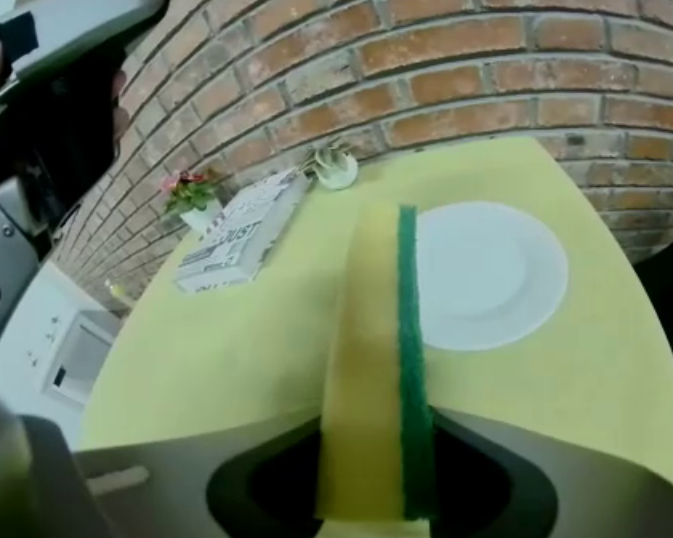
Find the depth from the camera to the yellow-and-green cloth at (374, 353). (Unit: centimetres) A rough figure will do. 10 centimetres.
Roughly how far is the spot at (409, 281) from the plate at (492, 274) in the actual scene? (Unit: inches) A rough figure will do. 4 inches.
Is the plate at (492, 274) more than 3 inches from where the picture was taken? Yep.
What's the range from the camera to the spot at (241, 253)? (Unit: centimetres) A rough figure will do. 30 centimetres.
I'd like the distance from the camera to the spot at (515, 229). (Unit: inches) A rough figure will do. 7 inches.
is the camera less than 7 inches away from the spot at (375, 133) Nope.
